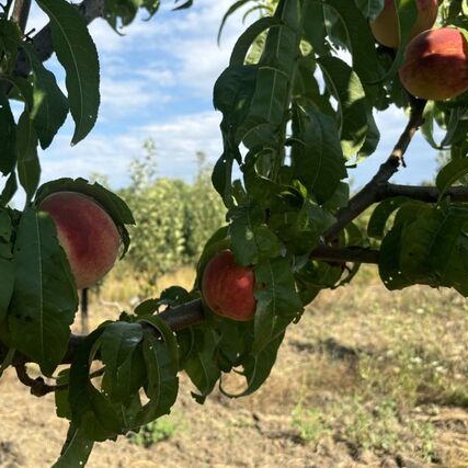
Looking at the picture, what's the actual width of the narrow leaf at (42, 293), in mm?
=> 42 mm
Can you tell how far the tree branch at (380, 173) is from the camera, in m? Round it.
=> 1.02 m
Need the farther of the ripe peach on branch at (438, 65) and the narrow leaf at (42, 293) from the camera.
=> the ripe peach on branch
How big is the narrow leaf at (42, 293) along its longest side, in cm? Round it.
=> 11 cm
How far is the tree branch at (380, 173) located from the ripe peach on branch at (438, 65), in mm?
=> 110 mm
